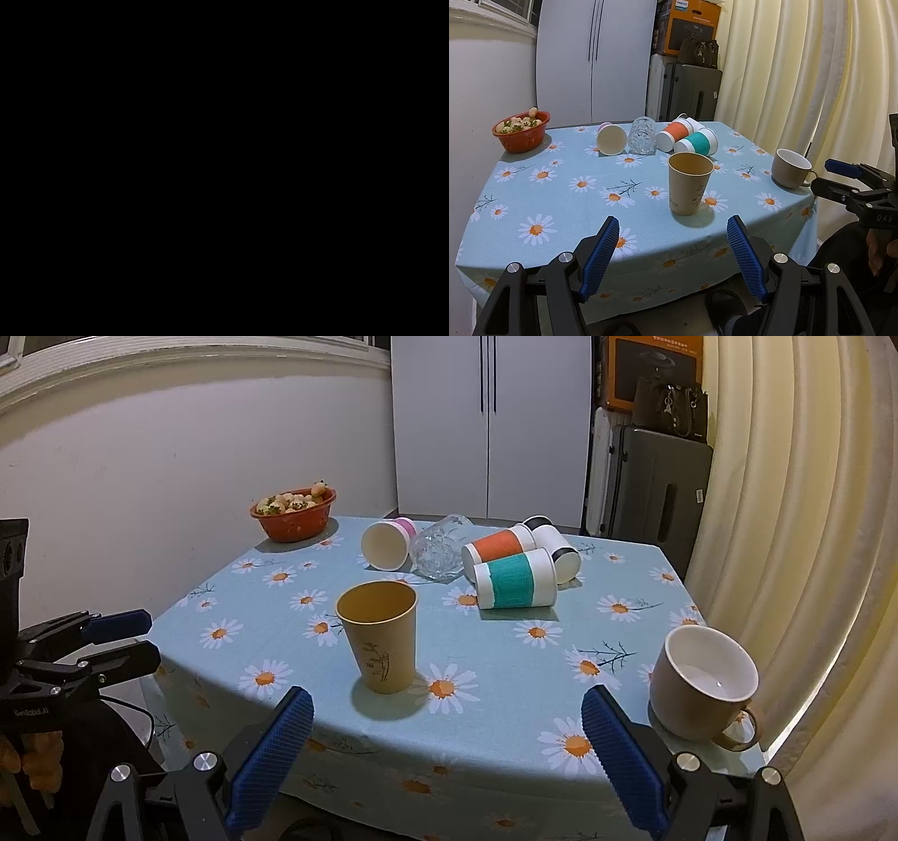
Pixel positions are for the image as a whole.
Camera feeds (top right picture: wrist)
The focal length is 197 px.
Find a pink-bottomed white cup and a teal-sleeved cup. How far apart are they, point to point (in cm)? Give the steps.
Pink-bottomed white cup: pixel (610, 140), depth ≈ 44.0 cm
Teal-sleeved cup: pixel (696, 144), depth ≈ 44.7 cm
Offset in the image plane ≈ 20.1 cm
Depth offset = 44.7 - 44.0 = 0.7 cm
Distance = √(offset in the image plane² + depth offset²) = √(20.1² + 0.7²) = 20.1 cm
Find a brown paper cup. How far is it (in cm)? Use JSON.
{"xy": [688, 186], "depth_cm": 27.8}
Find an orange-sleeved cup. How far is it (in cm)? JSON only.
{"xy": [675, 134], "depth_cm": 48.6}
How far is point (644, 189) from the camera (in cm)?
36.3
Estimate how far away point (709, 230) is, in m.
0.295
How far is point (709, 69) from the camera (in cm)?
126.7
